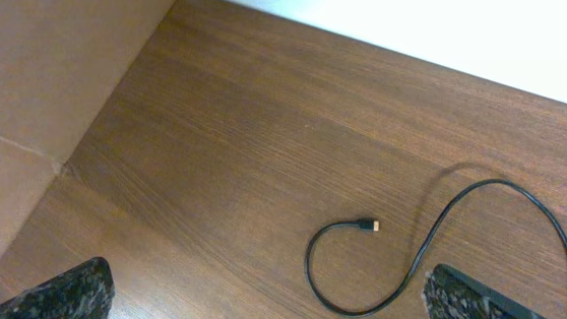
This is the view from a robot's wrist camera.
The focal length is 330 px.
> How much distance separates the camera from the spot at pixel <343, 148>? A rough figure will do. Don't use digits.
Forty-nine centimetres
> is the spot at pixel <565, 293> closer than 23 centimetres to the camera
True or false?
False
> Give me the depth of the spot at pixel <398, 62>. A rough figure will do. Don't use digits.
Fifty-two centimetres
